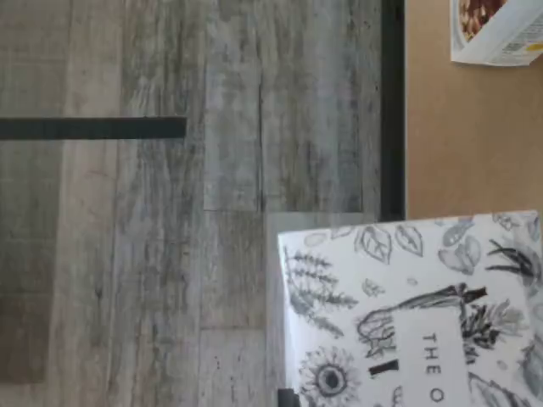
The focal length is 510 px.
Question: distance from camera to the tan shelf board at (458, 135)? A rough figure will do. Spell it out.
Answer: Three hundred sixty-eight millimetres.

Question: distance from camera to the spot at (258, 233)? A rough figure will do. Spell it out.
Answer: Four hundred twenty-eight millimetres.

Question: distance from camera to the grey plank floor at (169, 254)? A rough figure will do. Spell it out.
Answer: Four hundred twenty-three millimetres.

Question: distance from camera to the spot at (495, 92)? A rough figure will do. Spell it out.
Answer: Three hundred seventy-one millimetres.

Question: distance from camera to the spot at (215, 178)? A rough figure will do. Spell it out.
Answer: Four hundred thirty-two millimetres.

Question: distance from camera to the spot at (67, 269)? A rough figure will do. Spell it out.
Answer: Four hundred nineteen millimetres.

Question: At what distance from the camera does the spot at (353, 42) appear? A rough figure will do. Spell it out.
Answer: Four hundred fifty-three millimetres.

Question: What's the camera's distance to the spot at (65, 211)? A rough figure will do. Spell it out.
Answer: Four hundred twenty-five millimetres.

